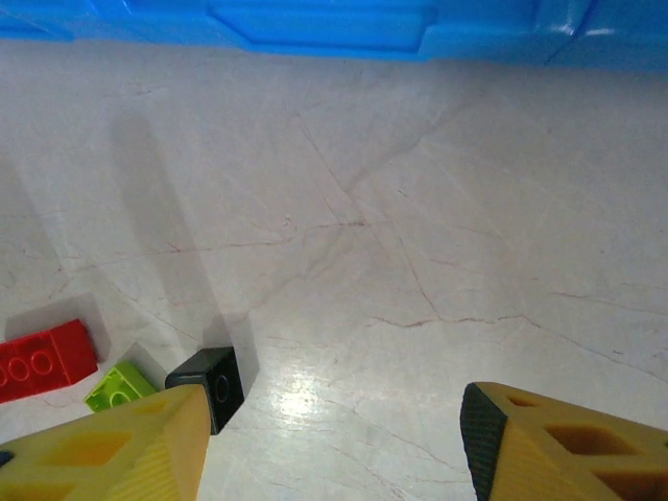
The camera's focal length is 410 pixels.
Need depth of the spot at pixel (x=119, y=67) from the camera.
20.2 cm.
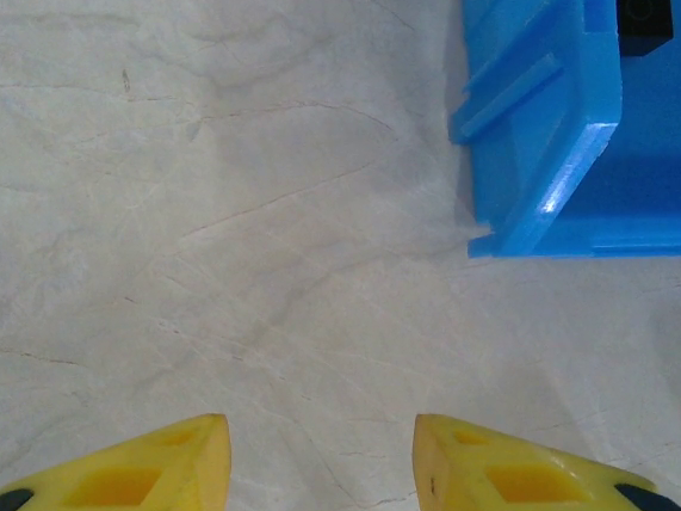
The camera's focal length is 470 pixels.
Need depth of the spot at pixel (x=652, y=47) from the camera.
24.1 cm.
